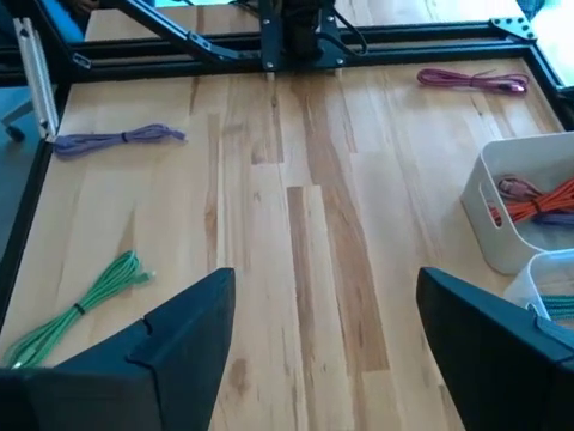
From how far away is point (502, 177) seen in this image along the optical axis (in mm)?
472

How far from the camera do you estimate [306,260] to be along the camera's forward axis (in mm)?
447

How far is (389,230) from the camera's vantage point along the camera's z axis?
0.47 metres

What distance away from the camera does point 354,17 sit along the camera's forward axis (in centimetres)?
67.4

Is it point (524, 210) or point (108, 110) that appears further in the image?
point (108, 110)

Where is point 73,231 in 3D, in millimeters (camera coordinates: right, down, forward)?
(-258, 20, 472)

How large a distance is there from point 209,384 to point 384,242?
15.62 inches

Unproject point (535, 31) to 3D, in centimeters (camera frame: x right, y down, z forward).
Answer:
(41.2, -30.4, 62.5)

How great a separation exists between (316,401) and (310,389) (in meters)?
0.01

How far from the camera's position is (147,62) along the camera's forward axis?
610 mm

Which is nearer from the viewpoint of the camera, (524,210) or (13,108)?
(524,210)

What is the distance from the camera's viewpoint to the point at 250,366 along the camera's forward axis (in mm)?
388

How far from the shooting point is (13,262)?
0.45 metres

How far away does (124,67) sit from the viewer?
59.8 cm

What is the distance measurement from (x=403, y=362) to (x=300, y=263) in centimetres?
14.9

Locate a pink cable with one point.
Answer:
(474, 82)

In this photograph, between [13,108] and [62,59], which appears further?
[13,108]

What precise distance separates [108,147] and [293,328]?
0.36 meters
